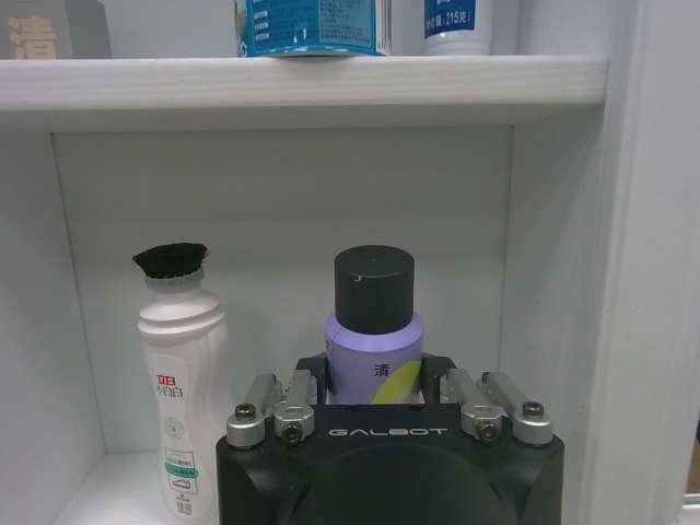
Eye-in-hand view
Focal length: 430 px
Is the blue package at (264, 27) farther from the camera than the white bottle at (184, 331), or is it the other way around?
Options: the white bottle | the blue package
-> the white bottle
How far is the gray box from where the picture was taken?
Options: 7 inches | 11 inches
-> 7 inches
